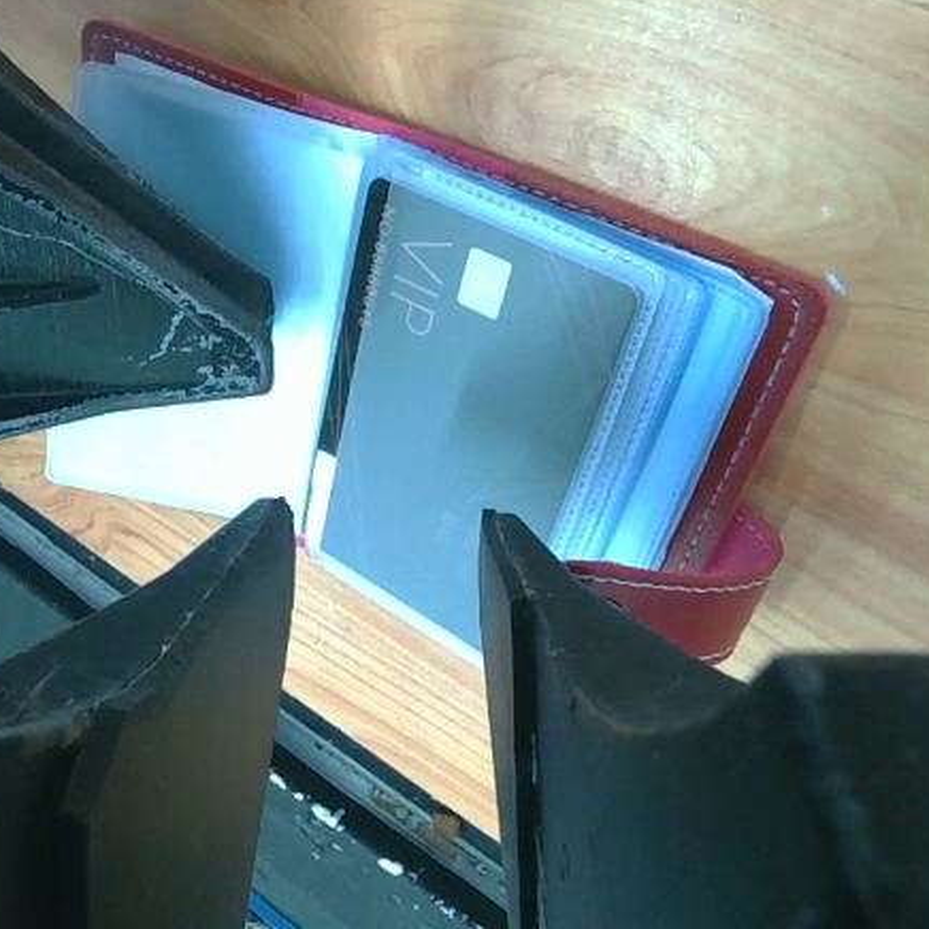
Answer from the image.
Estimate the straight-line distance from the gripper tips to the red card holder located at <695, 599>. [cm]
I estimate 5.0 cm.
Give me the fingertip distance to the grey card located at <493, 322>. [cm]
Estimated at 4.0 cm.
